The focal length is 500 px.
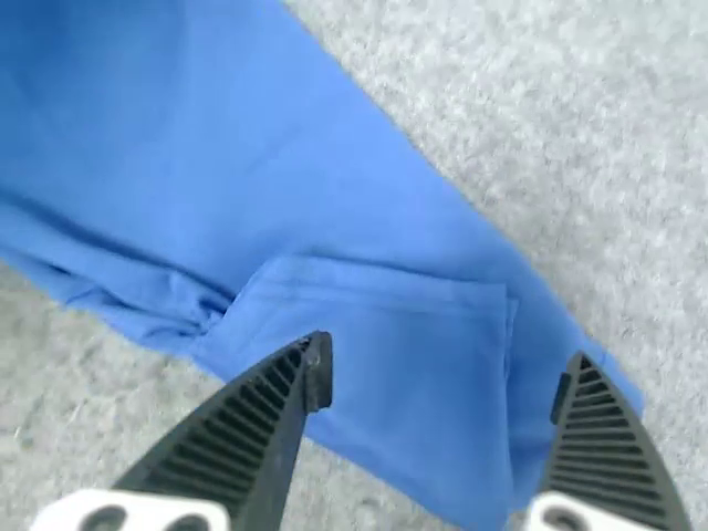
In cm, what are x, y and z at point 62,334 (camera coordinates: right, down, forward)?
(-11.2, 2.5, 18.5)

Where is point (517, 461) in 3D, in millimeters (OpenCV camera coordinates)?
(64, 82, 211)

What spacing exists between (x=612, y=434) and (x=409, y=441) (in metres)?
0.12

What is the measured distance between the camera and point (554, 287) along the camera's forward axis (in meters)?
0.24

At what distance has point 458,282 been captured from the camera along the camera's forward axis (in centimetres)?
21.1

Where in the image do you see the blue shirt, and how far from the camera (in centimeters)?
(365,333), 20.0 centimeters

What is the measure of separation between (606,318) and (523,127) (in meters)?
0.10

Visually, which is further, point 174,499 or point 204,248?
point 204,248

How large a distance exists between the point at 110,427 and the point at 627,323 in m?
0.23

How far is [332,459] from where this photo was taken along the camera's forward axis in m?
0.21

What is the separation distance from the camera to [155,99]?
0.641ft

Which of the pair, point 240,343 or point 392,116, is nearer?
point 240,343

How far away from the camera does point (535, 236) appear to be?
0.23m

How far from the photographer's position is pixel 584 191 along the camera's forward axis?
0.797ft

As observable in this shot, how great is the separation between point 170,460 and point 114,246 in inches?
5.08

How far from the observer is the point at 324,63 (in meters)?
0.21

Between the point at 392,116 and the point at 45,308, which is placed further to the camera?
the point at 392,116

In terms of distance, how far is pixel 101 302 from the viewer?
185 millimetres
